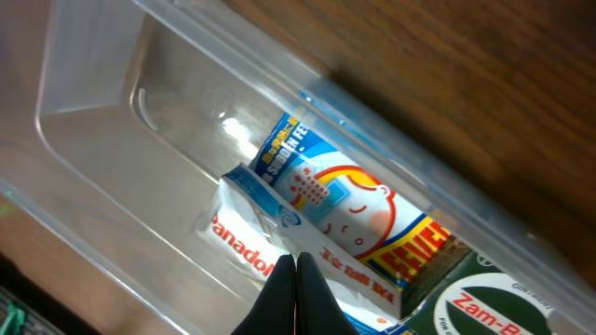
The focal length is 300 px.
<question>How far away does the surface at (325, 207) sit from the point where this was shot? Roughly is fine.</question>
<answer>Approximately 0.18 metres.</answer>
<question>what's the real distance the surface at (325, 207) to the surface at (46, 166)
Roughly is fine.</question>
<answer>Estimated: 0.28 metres.</answer>
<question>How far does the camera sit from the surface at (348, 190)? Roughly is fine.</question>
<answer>I'd estimate 0.17 metres.</answer>
